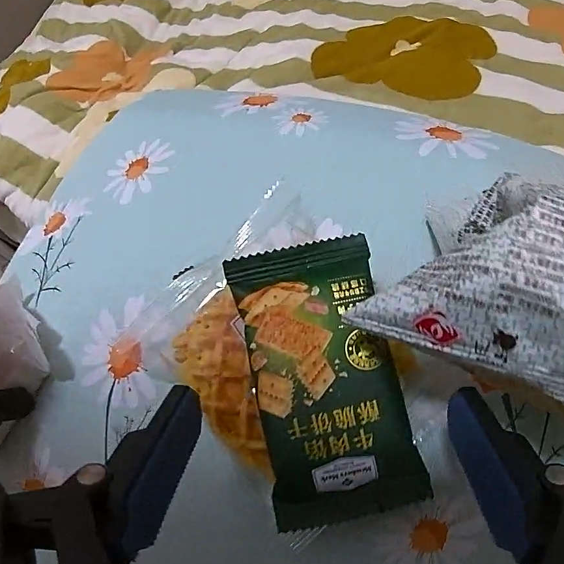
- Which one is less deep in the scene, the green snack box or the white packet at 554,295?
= white packet
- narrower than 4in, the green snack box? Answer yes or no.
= yes
